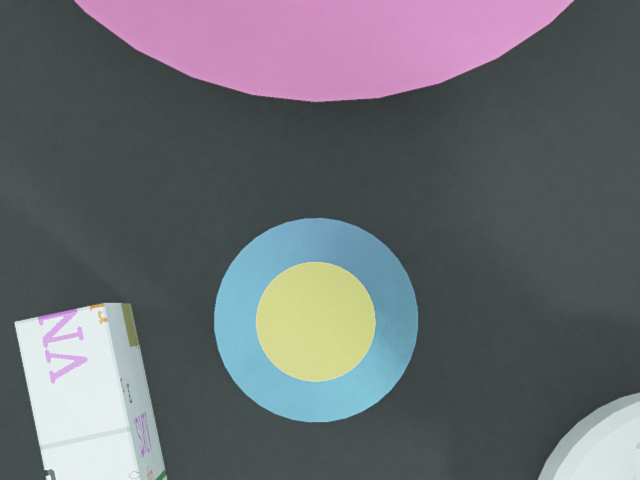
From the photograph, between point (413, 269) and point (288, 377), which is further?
point (413, 269)

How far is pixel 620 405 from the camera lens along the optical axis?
53.2cm

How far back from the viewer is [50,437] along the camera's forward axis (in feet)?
1.586

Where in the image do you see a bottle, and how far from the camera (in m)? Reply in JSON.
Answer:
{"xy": [316, 320], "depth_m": 0.410}

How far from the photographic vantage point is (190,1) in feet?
1.786

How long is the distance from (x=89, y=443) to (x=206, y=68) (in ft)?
0.428

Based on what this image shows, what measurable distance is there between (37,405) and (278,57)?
0.141m

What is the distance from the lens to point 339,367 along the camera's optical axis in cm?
40.9

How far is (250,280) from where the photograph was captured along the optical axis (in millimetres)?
440

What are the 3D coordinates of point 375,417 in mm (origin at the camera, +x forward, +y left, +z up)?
(553, -19, -60)

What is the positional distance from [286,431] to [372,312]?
0.153 meters

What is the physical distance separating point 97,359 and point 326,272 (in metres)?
0.104

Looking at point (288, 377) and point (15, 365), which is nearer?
point (288, 377)

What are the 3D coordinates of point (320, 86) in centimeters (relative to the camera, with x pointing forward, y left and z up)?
(53.4, 0.0, 5.0)

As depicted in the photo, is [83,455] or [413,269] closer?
[83,455]

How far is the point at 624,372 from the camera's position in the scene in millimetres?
554

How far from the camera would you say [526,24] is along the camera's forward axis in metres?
0.534

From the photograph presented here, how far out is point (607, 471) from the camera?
51.8cm
